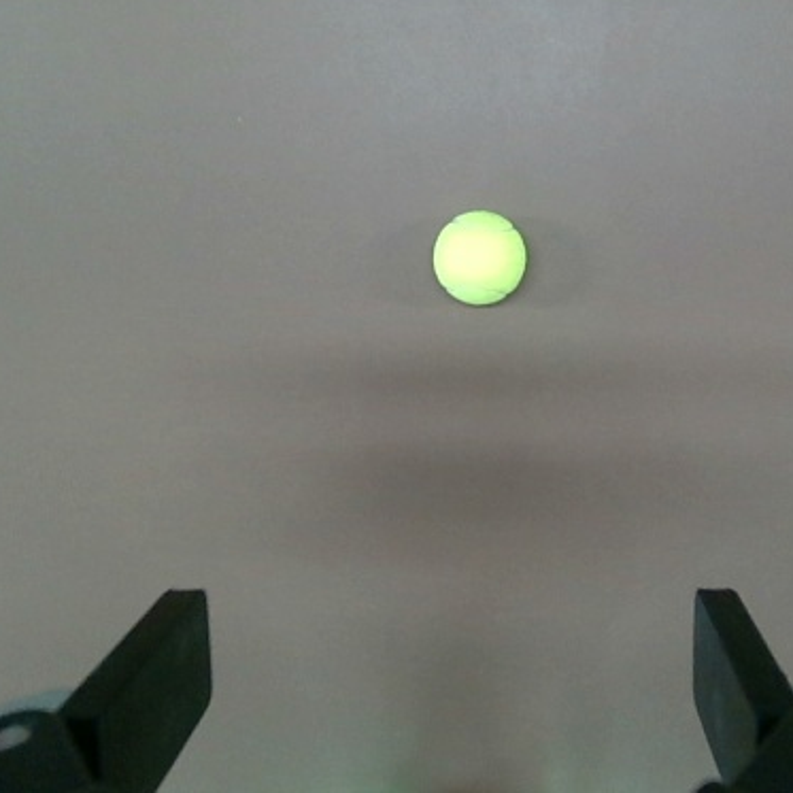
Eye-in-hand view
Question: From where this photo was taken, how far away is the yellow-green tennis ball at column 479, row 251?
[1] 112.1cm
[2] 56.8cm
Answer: [2] 56.8cm

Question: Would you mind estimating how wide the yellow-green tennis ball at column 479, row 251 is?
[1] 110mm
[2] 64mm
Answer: [2] 64mm

